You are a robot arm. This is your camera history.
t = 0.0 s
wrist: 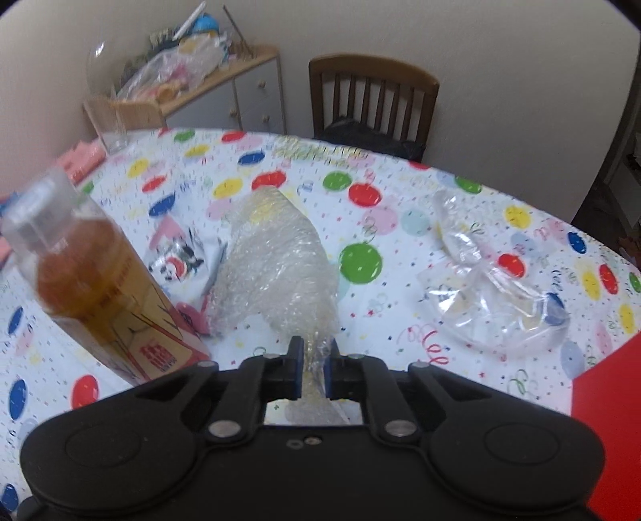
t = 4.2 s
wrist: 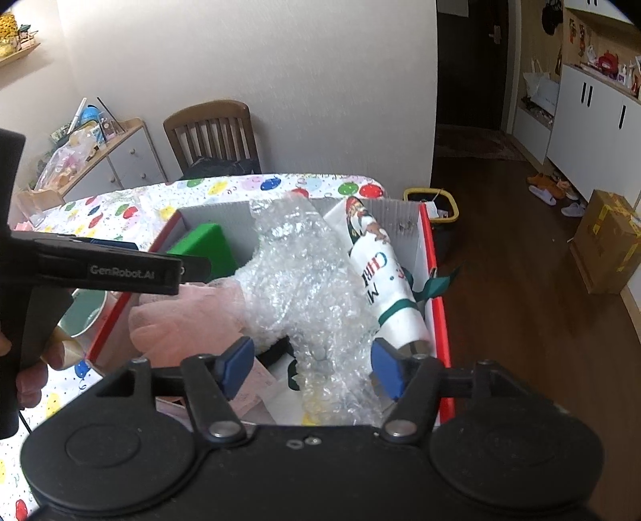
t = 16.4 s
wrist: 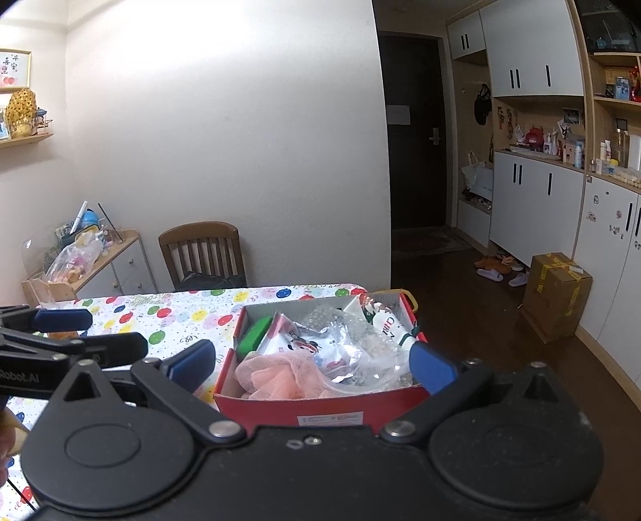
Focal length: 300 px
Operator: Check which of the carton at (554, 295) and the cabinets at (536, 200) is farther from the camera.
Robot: The cabinets
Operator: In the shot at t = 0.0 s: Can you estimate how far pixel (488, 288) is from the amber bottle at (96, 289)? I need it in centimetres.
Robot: ~31.5 centimetres
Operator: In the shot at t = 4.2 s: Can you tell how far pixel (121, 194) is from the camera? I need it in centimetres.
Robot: ~62.8 centimetres
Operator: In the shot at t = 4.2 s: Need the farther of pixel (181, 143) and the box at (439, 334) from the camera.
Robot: Pixel (181, 143)
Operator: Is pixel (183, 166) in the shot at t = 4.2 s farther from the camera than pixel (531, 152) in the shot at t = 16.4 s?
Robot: Nope
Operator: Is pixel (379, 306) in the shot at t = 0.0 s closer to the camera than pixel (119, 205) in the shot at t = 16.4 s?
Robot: Yep
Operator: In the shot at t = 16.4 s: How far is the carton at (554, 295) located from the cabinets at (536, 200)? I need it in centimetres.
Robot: ~73.6 centimetres
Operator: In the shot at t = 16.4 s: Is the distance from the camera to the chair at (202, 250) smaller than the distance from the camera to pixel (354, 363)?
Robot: Nope
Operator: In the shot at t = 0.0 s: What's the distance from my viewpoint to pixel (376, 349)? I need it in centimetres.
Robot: ~23.6 centimetres
